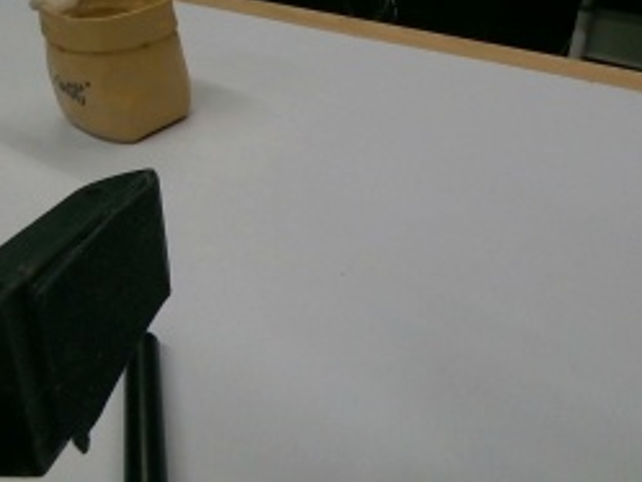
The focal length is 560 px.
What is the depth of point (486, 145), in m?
0.336
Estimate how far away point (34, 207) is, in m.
0.279
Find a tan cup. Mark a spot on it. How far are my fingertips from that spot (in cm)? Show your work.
Where the fingertips would meet: at (414, 205), depth ≈ 11.2 cm
Tan cup: at (119, 76), depth ≈ 31.1 cm
Forward = object depth - fingertip depth = 31.1 - 11.2 = 19.9 cm
Right of the fingertips ≈ -14.8 cm
Down from the fingertips ≈ -6.0 cm
Straight-line distance = sqrt(forward^2 + right^2 + down^2) = sqrt(19.9^2 + (-14.8)^2 + (-6.0)^2) = 25.5 cm
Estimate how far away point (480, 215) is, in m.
0.279
